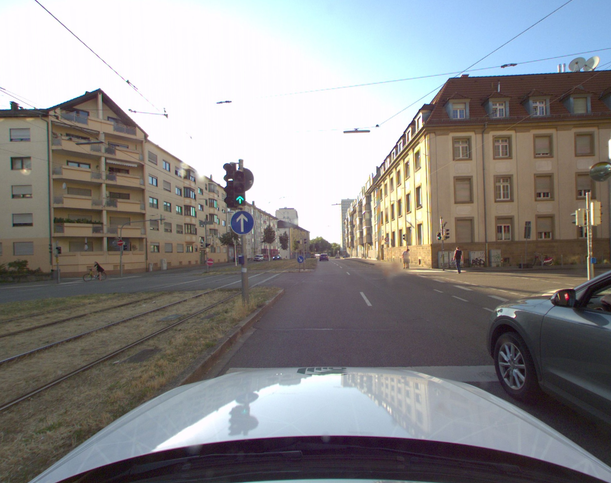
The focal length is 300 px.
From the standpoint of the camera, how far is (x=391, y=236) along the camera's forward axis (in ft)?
125

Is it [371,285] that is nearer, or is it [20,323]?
[20,323]

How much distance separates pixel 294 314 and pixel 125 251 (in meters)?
32.3

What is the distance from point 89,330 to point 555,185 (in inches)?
1230

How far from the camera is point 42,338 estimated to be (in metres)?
5.83

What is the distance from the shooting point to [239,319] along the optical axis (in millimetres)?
6567

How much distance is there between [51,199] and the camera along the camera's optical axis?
98.8ft

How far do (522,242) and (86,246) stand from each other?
4043 centimetres

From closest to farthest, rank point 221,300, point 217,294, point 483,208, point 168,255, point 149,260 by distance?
point 221,300, point 217,294, point 483,208, point 149,260, point 168,255

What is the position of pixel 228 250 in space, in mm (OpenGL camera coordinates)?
(-16557, -2058, -66231)

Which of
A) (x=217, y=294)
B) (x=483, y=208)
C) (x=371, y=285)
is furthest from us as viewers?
(x=483, y=208)

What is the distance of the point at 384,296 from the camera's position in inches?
409

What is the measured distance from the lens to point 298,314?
7441 millimetres

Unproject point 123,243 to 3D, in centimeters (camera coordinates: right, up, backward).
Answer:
(-1701, -21, -2916)

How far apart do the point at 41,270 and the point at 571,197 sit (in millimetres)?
48376

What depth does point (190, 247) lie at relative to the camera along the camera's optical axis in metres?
48.9

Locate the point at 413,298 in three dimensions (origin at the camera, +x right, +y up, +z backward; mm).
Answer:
(3500, -1831, -9509)

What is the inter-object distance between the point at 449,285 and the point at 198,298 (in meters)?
10.2

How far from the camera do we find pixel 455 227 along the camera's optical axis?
24.5 meters

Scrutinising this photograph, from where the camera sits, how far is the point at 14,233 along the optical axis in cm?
3083

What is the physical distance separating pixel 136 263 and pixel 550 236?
4077 cm

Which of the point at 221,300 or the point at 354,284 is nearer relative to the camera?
the point at 221,300

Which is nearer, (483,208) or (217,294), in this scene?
(217,294)
